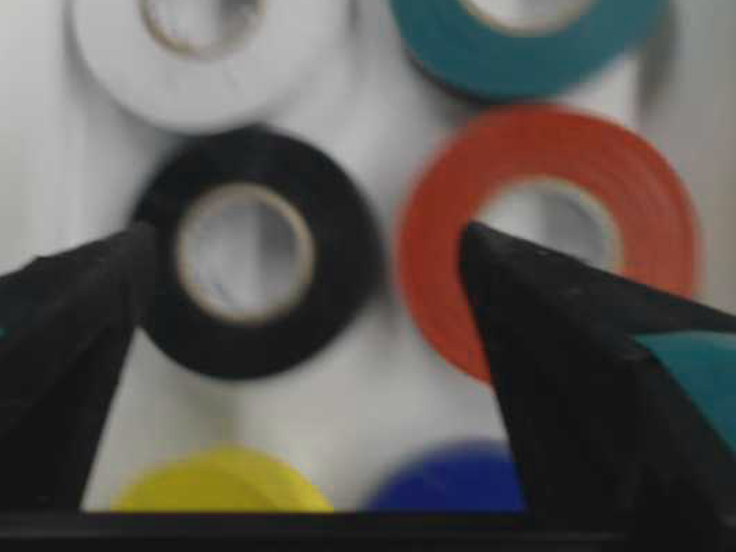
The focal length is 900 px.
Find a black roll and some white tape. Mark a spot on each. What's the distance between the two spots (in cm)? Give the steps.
Black roll: pixel (254, 253), depth: about 26.1 cm
White tape: pixel (210, 0), depth: about 27.0 cm
Offset in the image plane: about 7.6 cm
Depth offset = 27.0 - 26.1 = 0.9 cm
Distance = sqrt(offset in the image plane^2 + depth offset^2) = sqrt(7.6^2 + 0.9^2) = 7.7 cm
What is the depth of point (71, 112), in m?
0.274
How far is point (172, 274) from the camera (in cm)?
24.5
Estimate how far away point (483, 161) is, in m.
0.231
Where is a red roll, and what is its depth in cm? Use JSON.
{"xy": [553, 236], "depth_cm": 24.6}
